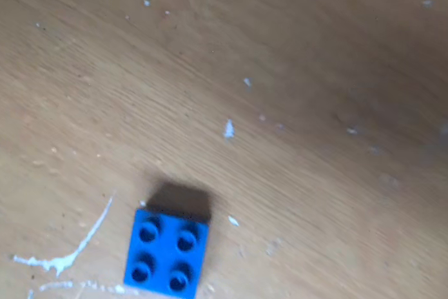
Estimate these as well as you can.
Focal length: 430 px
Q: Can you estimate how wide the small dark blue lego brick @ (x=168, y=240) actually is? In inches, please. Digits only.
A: 1.2
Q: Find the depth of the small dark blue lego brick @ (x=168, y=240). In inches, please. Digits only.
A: 7.0
